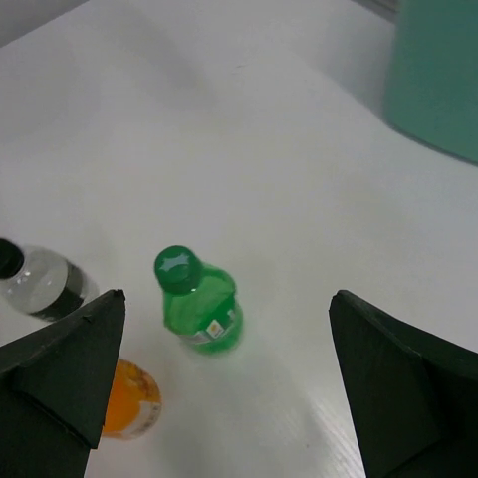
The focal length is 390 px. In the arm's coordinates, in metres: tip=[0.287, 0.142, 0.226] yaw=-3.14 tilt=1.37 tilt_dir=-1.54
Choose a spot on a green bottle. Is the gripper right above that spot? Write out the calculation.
Green bottle: pixel (201, 309)
Going straight down, the gripper lands at: (267, 396)
Gap right in the image ≈ -0.040 m
Gap up in the image ≈ 0.046 m
Image right, in the arm's axes = (cos(yaw), sin(yaw)) = (cos(-3.14), sin(-3.14)) = (-1.000, -0.002)
Image up, in the arm's axes = (-sin(yaw), cos(yaw)) = (0.002, -1.000)
Move = gap right × image right + gap up × image up = -0.040 × (-1.000, -0.002) + 0.046 × (0.002, -1.000) = (0.040, -0.046) m
Goal = tip + move = (0.287, 0.142) + (0.040, -0.046) = (0.327, 0.096) m
Length of the move = √(0.040² + (-0.046)²) = 0.061 m
Lined up (within 0.02 m)? 0.061 ≥ 0.02, so no
